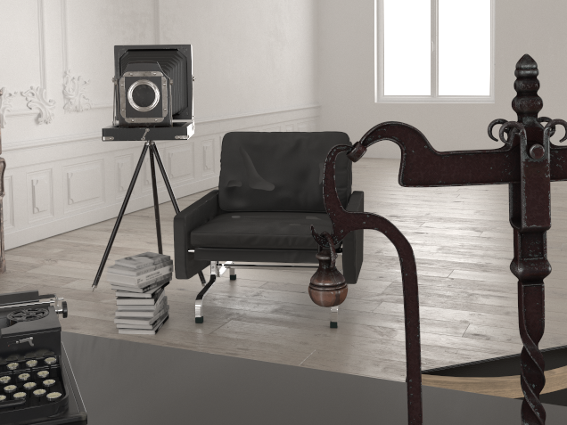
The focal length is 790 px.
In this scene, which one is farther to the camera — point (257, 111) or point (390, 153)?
point (390, 153)

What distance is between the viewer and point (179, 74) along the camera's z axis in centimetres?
500

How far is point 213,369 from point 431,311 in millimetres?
3332

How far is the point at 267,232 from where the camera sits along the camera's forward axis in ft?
13.6

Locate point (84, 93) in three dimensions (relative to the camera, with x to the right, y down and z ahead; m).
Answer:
(-1.72, -1.03, 6.74)

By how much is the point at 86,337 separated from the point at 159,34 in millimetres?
6665

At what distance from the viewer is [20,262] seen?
569 cm

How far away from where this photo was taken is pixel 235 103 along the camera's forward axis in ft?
31.0

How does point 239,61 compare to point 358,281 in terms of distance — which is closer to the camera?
point 358,281

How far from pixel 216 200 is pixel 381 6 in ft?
24.6

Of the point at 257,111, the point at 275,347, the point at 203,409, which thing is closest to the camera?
the point at 203,409

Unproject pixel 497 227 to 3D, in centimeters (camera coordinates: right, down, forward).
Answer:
(180, 12, 666)

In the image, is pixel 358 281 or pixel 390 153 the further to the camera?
pixel 390 153

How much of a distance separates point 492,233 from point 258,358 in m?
3.23

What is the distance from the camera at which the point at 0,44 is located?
5811 millimetres

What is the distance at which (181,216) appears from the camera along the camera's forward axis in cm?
421

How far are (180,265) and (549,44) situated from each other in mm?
7977

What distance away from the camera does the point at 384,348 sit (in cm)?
390

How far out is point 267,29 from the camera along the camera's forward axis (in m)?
10.1

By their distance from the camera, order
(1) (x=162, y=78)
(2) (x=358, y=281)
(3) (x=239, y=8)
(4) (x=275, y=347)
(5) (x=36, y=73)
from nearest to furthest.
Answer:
(4) (x=275, y=347) → (1) (x=162, y=78) → (2) (x=358, y=281) → (5) (x=36, y=73) → (3) (x=239, y=8)

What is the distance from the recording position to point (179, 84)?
16.4 ft

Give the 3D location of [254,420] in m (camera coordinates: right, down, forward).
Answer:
(-0.04, 0.28, 1.10)

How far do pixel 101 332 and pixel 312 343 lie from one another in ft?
3.63
